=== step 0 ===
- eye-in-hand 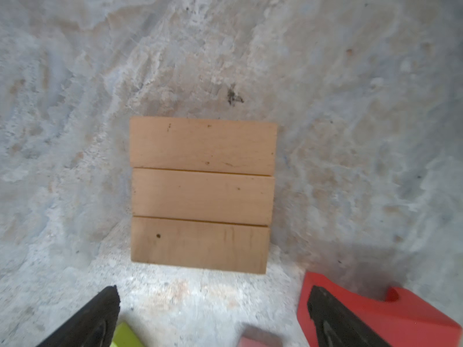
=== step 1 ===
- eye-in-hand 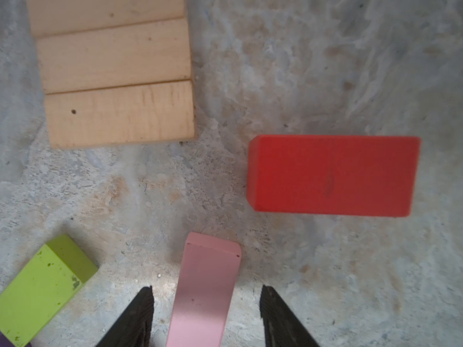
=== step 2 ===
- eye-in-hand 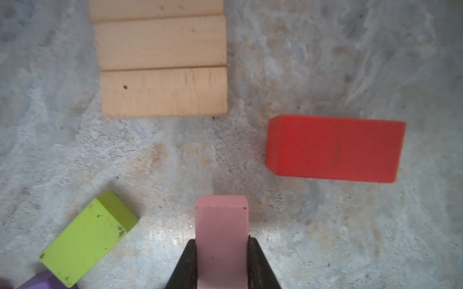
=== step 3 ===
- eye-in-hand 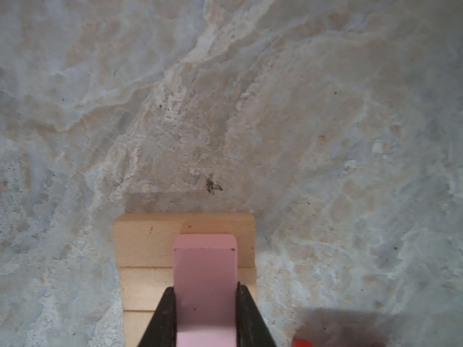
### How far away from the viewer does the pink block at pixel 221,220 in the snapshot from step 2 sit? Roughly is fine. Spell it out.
nine centimetres

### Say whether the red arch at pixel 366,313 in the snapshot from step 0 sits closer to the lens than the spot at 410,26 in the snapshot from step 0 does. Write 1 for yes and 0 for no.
1

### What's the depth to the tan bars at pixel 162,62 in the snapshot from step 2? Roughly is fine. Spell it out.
nine centimetres

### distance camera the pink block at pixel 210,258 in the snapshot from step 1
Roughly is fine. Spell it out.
ten centimetres

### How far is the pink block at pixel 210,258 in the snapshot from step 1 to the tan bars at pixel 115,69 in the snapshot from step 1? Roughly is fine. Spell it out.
ten centimetres

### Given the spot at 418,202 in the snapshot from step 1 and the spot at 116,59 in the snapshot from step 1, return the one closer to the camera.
the spot at 116,59 in the snapshot from step 1

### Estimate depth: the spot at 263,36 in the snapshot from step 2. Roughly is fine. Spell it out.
ten centimetres

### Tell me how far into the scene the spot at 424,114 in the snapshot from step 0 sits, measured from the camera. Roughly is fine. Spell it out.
twelve centimetres

